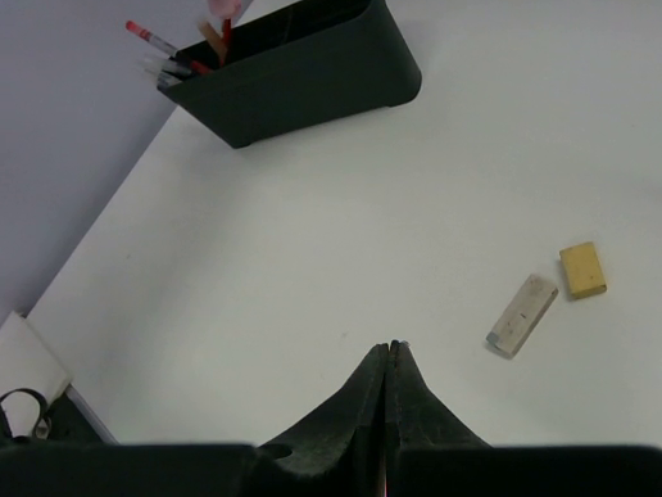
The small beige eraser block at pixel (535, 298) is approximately 22mm in width.
